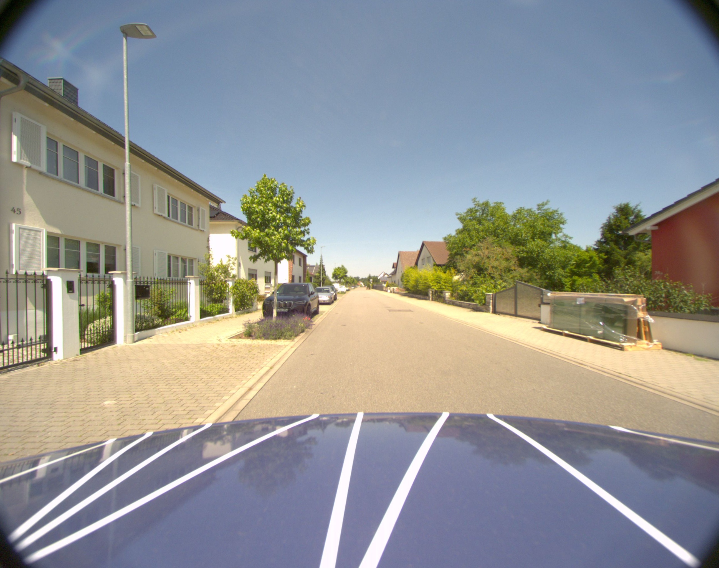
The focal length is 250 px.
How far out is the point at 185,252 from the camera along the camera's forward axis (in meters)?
13.2

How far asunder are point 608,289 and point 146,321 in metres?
13.1

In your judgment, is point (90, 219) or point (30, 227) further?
point (90, 219)

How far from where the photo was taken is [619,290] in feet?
23.0

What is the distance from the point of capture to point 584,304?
21.6 feet

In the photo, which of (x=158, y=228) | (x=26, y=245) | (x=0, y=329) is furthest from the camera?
(x=158, y=228)

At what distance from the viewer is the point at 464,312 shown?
13779 mm

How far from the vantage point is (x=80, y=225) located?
8.11m

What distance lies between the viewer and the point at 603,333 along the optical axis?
6031 millimetres

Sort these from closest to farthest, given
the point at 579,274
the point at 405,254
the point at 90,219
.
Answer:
the point at 90,219
the point at 579,274
the point at 405,254

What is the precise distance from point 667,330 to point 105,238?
16.3 metres

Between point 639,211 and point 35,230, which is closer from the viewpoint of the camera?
point 35,230

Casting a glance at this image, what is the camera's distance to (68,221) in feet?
25.5

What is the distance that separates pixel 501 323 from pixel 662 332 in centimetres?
476

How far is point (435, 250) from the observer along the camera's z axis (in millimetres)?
37866

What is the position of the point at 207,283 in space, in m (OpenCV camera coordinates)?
(-7.56, -0.17, 12.43)

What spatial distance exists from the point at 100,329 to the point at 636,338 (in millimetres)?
12870

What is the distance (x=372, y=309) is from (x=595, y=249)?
32.8 meters

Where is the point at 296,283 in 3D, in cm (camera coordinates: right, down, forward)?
(-945, -50, 3723)

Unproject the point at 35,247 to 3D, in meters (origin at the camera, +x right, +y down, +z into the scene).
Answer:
(-8.83, -1.06, 6.84)

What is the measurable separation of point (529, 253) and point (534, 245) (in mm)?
721

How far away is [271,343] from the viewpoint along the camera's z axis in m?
7.13

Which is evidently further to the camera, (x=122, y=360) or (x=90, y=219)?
(x=90, y=219)
